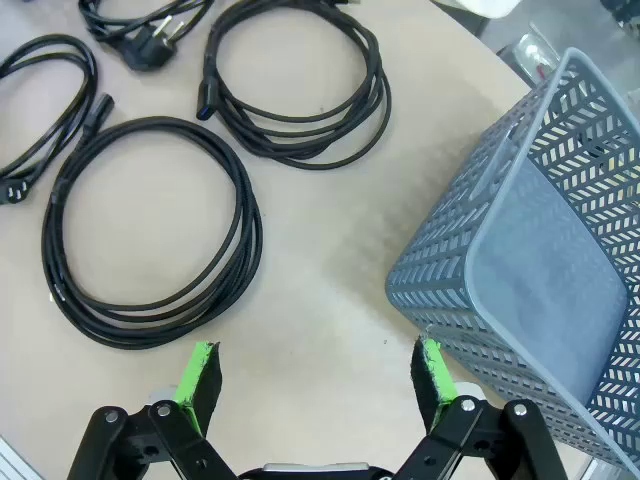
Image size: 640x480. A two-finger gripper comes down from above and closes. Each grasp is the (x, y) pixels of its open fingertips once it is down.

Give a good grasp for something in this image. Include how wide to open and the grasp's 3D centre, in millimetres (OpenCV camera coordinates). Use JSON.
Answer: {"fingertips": [[83, 346], [113, 284]], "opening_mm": 53, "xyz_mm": [-158, 48, 221]}

